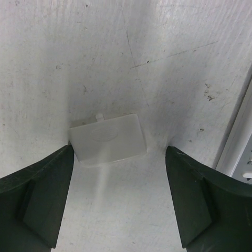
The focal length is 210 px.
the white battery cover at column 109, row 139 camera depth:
0.14 meters
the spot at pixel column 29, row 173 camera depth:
0.09 meters
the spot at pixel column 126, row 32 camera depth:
0.11 meters
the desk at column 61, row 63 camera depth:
0.12 meters
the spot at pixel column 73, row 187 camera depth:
0.17 meters
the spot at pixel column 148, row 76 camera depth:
0.12 meters
